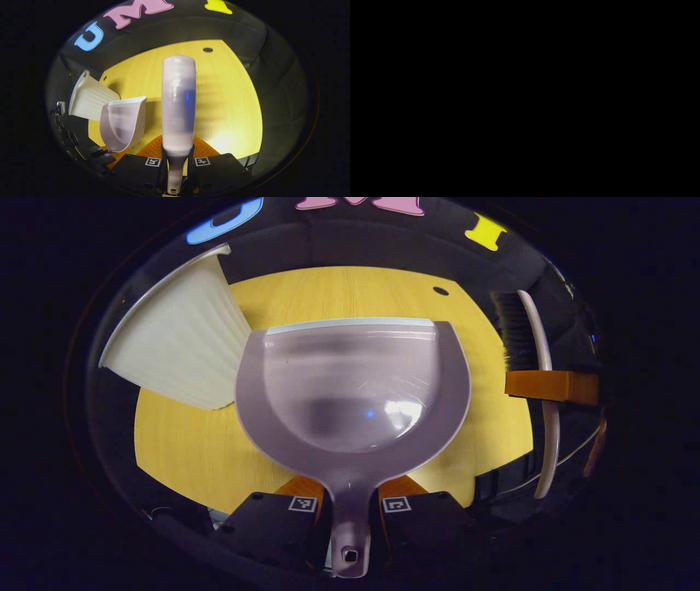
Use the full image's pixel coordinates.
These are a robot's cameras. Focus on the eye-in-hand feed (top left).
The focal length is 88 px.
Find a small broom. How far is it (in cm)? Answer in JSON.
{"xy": [178, 109], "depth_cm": 8.7}
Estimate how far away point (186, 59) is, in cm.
8.8
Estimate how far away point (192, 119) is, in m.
0.093
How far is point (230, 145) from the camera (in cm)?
17.8
